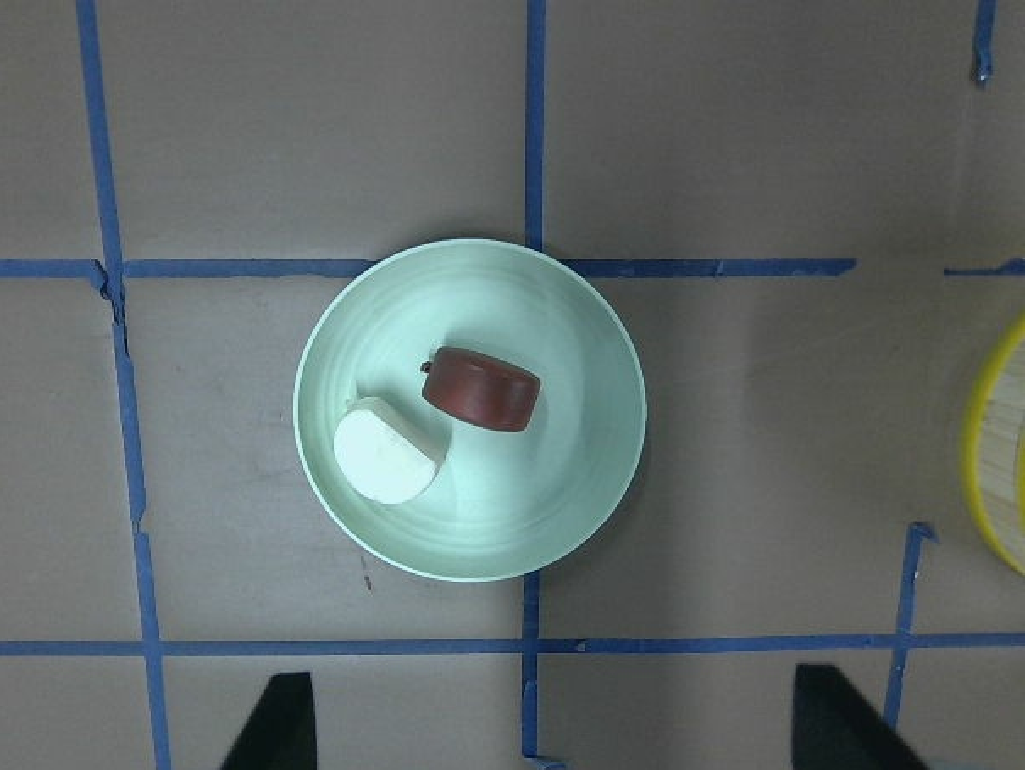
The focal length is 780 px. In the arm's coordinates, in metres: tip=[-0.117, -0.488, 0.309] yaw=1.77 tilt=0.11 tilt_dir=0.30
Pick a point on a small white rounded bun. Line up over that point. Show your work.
Small white rounded bun: pixel (390, 462)
Where the gripper would land: (504, 409)
Gap right in the image ≈ -0.063 m
Gap up in the image ≈ -0.030 m
Image right, in the arm's axes = (cos(yaw), sin(yaw)) = (cos(1.77), sin(1.77)) = (-0.198, 0.980)
Image up, in the arm's axes = (-sin(yaw), cos(yaw)) = (-0.980, -0.198)
Move = gap right × image right + gap up × image up = -0.063 × (-0.198, 0.980) + (-0.030) × (-0.980, -0.198) = (0.042, -0.056) m
Target = tip + move = (-0.117, -0.488) + (0.042, -0.056) = (-0.075, -0.544) m
Length of the move = √(0.042² + (-0.056)²) = 0.070 m
Already lined up (within 0.02 m)? 0.070 ≥ 0.02, so no
